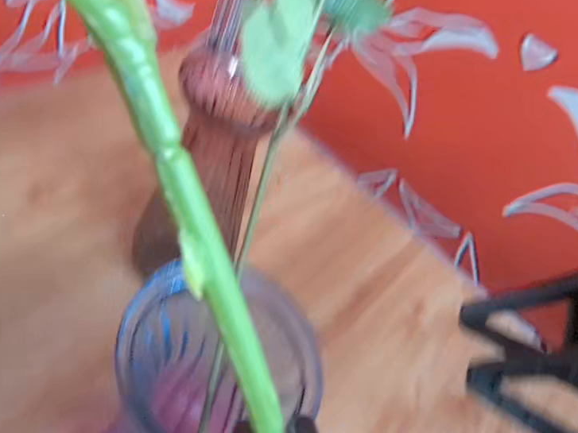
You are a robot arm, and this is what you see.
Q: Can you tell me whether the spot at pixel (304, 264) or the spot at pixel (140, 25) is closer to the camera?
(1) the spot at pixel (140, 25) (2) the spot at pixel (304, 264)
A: 1
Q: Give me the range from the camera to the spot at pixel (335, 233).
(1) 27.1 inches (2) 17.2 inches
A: 1
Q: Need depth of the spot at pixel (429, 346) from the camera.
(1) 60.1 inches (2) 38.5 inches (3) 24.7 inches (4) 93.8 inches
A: 3
